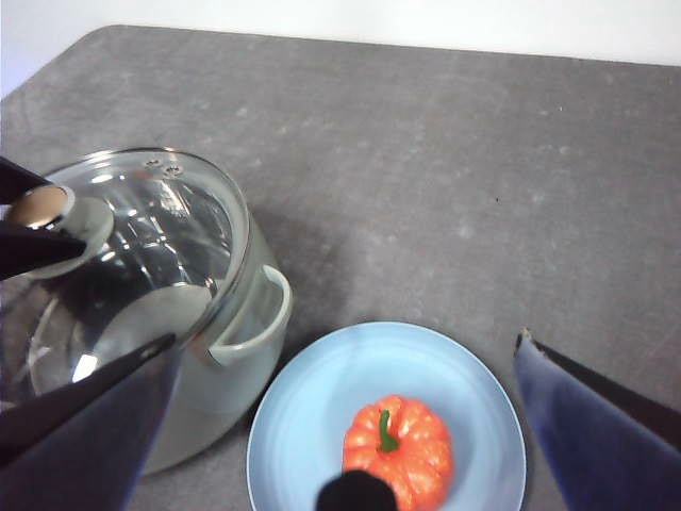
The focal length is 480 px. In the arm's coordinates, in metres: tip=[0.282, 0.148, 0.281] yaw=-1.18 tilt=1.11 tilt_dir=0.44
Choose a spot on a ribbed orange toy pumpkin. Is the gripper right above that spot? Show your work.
Ribbed orange toy pumpkin: pixel (398, 441)
Spot straight below the gripper: (370, 487)
Offset right in the picture ~ 0.016 m
Offset up in the picture ~ 0.051 m
Picture right, in the arm's axes = (cos(yaw), sin(yaw)) = (cos(-1.18), sin(-1.18)) = (0.381, -0.925)
Picture up, in the arm's axes = (-sin(yaw), cos(yaw)) = (0.925, 0.381)
Move = offset right * picture right + offset up * picture up = 0.016 * (0.381, -0.925) + 0.051 * (0.925, 0.381) = (0.053, 0.005) m
Target = tip + move = (0.282, 0.148) + (0.053, 0.005) = (0.335, 0.153) m
Distance to move = sqrt(0.053**2 + 0.005**2) = 0.053 m
Lined up (within 0.02 m)? 0.053 >= 0.02, so no
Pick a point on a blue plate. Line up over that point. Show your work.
Blue plate: pixel (365, 362)
Spot straight below the gripper: (370, 487)
Offset right in the picture ~ -0.008 m
Offset up in the picture ~ 0.136 m
Picture right, in the arm's axes = (cos(yaw), sin(yaw)) = (cos(-1.18), sin(-1.18)) = (0.381, -0.925)
Picture up, in the arm's axes = (-sin(yaw), cos(yaw)) = (0.925, 0.381)
Move = offset right * picture right + offset up * picture up = -0.008 * (0.381, -0.925) + 0.136 * (0.925, 0.381) = (0.123, 0.059) m
Target = tip + move = (0.282, 0.148) + (0.123, 0.059) = (0.405, 0.207) m
Distance to move = sqrt(0.123**2 + 0.059**2) = 0.136 m
Lined up already (within 0.02 m)? 0.136 >= 0.02, so no
